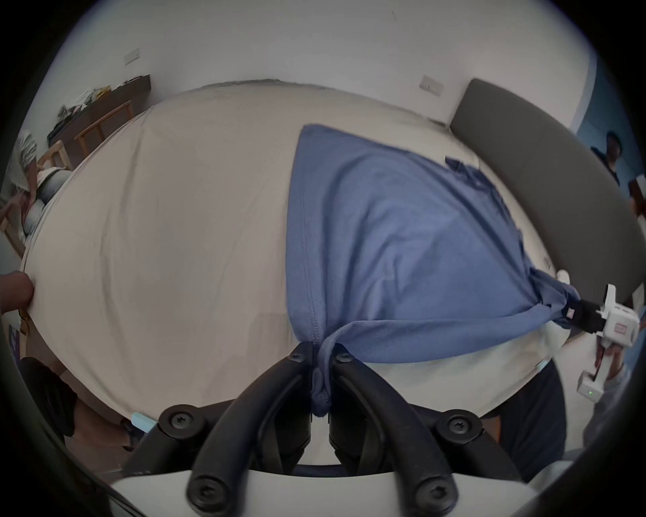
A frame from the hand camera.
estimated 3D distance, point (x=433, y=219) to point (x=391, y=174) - 127 mm
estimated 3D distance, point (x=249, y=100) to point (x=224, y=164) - 541 mm
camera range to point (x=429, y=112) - 968 mm
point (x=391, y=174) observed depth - 343 mm
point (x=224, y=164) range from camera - 288 mm
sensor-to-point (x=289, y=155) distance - 330 mm
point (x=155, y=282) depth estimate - 167 mm
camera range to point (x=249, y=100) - 549 mm
